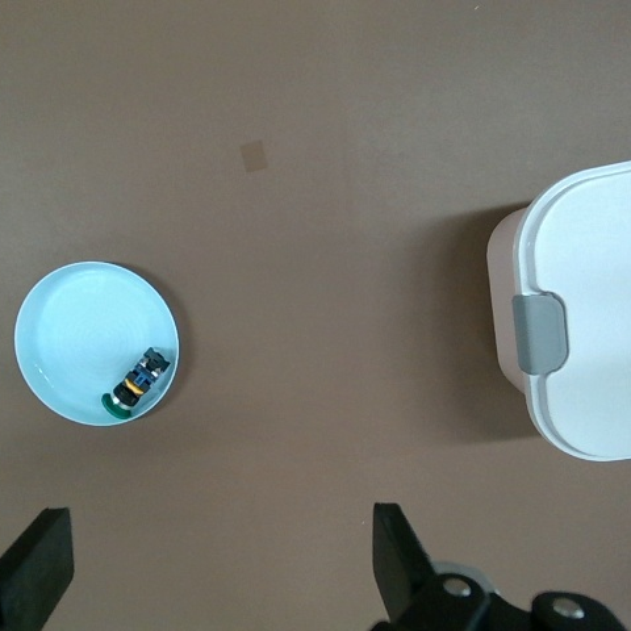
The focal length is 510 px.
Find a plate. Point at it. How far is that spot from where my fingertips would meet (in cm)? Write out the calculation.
Where the fingertips would meet: at (225, 513), depth: about 16.4 cm
Plate: at (76, 337), depth: about 57.8 cm
Ahead = object depth - fingertip depth = 57.8 - 16.4 = 41.4 cm
Right of the fingertips: about -19.5 cm
Down from the fingertips: about -4.4 cm
Straight-line distance = sqrt(ahead^2 + right^2 + down^2) = sqrt(41.4^2 + (-19.5)^2 + (-4.4)^2) = 46.0 cm
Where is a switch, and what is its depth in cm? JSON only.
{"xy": [134, 383], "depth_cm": 54.4}
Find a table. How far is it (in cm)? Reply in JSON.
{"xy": [221, 564], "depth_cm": 61.2}
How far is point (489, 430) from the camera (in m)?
0.569
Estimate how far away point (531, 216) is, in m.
0.396
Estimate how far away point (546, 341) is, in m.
0.402
